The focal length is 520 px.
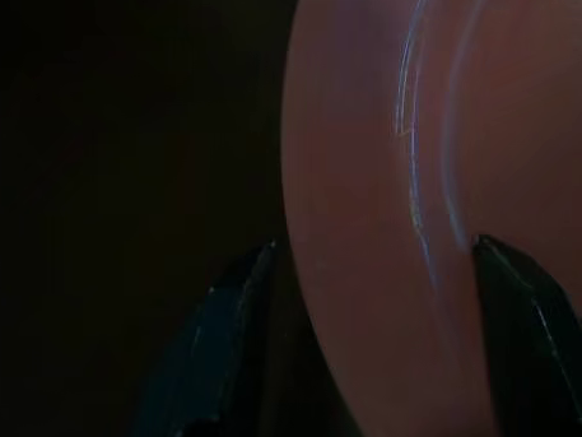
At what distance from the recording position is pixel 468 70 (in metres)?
0.118

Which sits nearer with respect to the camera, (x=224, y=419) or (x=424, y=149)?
(x=224, y=419)

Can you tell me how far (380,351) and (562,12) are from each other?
8.4cm

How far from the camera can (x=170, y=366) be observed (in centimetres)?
7.3

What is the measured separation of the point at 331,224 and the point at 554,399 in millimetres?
53

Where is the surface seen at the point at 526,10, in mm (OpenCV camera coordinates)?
(53, -47, 111)

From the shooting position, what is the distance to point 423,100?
0.120 metres

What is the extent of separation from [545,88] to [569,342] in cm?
6.2

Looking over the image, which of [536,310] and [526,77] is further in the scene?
[526,77]

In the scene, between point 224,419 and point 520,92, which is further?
point 520,92

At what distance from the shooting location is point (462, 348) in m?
0.107

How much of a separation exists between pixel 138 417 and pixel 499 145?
0.093 metres

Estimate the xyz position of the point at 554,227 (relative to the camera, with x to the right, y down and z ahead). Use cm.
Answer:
(5.8, 0.2, 10.9)

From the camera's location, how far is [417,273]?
112 millimetres

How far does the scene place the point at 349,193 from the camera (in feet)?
0.376

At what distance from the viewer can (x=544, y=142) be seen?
112 millimetres

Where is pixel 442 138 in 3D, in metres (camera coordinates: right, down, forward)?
(0.036, -0.019, 0.120)

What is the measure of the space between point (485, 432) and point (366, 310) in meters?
0.032

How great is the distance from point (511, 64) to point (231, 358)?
0.294ft

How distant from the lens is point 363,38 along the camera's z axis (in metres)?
0.117

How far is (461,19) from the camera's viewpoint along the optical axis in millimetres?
116
